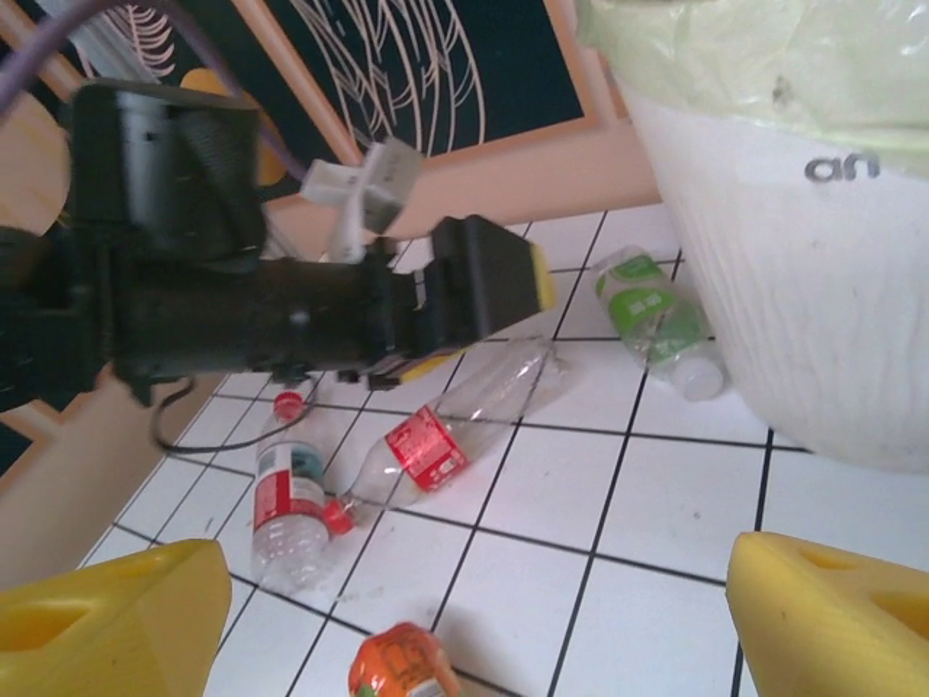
### where's the bottle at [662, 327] relative to the fingertips? xyz in centimeters, axes x right, y down, z forward
(15.2, -5.6, 35.2)

### What is the position of the label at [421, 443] relative to the gripper's fingertip point, as x, y, z in centimeters with camera axes x right, y down, z forward?
(-3.6, 3.8, 37.2)

